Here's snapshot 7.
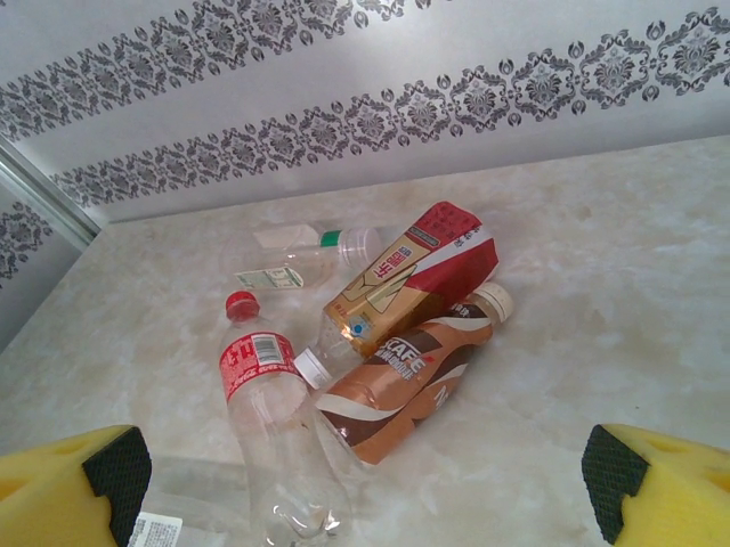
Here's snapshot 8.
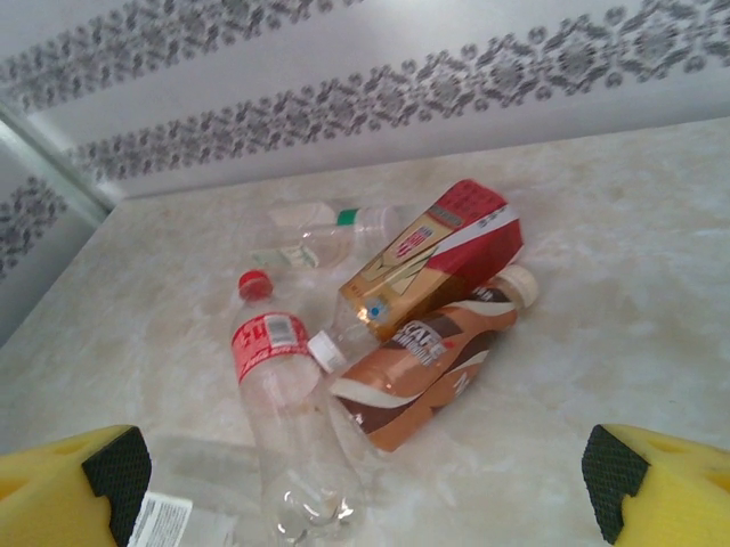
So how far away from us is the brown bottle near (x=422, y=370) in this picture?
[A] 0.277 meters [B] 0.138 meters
[A]
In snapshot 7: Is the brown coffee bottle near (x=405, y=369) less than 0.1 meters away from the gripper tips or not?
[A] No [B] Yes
[A]
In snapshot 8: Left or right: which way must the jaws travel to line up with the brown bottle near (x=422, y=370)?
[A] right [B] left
[A]
